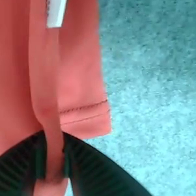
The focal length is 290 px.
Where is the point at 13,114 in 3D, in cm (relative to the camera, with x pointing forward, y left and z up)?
(13.6, 4.0, -0.8)

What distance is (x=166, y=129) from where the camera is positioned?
0.193m

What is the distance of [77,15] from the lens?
0.146 metres

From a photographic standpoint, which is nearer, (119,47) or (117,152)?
(119,47)

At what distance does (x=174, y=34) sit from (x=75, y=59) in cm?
5.9

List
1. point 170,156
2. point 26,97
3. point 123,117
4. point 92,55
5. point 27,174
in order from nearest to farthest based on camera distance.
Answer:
1. point 27,174
2. point 26,97
3. point 92,55
4. point 123,117
5. point 170,156

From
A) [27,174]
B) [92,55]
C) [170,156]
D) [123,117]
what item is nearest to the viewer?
[27,174]

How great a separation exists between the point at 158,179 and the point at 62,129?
0.082 m

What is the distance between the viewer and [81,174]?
0.104 meters

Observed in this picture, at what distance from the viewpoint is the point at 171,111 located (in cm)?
18.9

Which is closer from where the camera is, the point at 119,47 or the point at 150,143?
the point at 119,47

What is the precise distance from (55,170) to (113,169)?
0.030 m

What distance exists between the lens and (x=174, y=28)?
0.167 m

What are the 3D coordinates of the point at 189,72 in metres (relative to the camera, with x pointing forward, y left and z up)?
(0.181, -0.054, 0.015)

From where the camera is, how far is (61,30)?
5.77 inches

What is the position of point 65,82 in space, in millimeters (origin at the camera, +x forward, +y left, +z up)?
(157, 17, 8)

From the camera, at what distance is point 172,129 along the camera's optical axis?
0.195m

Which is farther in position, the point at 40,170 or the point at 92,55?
the point at 92,55

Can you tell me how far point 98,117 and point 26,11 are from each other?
0.073 m

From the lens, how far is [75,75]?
15.7 cm

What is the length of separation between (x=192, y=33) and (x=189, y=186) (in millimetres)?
110

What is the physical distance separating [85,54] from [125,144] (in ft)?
0.221

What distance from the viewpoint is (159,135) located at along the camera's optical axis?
0.194 meters
